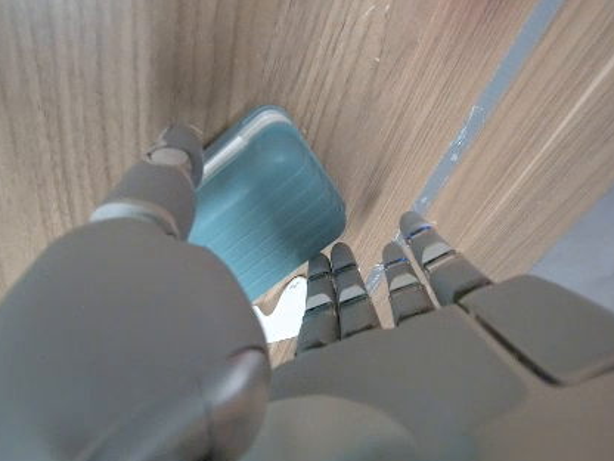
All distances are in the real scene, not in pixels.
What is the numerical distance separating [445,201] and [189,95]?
0.697ft

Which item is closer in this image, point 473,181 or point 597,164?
point 473,181

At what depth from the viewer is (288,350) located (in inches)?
13.31

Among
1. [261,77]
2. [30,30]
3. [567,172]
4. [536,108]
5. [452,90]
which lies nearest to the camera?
[30,30]

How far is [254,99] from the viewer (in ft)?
0.566

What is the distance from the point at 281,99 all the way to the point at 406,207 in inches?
5.43

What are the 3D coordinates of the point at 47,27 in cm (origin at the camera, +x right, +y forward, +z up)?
(-9.7, 13.0, 7.0)

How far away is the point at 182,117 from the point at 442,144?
6.83 inches

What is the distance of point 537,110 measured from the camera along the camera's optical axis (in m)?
0.248

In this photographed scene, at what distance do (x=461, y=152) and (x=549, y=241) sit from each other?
0.815 ft

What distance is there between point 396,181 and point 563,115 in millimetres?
147

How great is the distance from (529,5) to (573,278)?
327 mm

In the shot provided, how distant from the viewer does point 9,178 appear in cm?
15.6

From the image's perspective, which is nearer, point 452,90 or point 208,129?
point 208,129

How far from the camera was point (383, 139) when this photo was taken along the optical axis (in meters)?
0.216

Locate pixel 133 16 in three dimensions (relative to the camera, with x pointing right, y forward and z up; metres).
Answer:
(-0.069, 0.136, 0.077)

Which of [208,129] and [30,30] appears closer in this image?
[30,30]

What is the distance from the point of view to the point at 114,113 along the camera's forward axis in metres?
0.154

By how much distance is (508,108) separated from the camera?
23.7cm

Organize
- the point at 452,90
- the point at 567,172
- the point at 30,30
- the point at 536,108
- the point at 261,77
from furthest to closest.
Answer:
the point at 567,172, the point at 536,108, the point at 452,90, the point at 261,77, the point at 30,30

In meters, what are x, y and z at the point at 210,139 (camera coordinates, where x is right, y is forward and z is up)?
(-0.051, 0.177, 0.044)

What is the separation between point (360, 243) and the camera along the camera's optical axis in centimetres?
27.5

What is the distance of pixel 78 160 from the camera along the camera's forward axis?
161 millimetres
